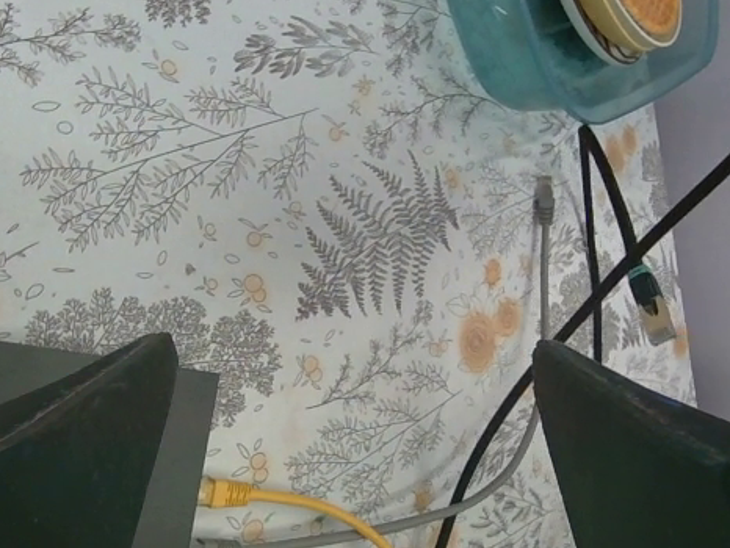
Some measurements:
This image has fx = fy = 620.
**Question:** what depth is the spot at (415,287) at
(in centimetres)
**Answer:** 41.6 cm

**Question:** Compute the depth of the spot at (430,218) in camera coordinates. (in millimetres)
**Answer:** 427 mm

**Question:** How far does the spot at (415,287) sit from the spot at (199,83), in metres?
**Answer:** 0.189 m

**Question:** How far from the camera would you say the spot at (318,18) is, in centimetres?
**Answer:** 37.1 cm

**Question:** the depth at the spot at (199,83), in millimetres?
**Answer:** 316 mm

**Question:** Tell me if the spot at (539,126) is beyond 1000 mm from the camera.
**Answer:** no

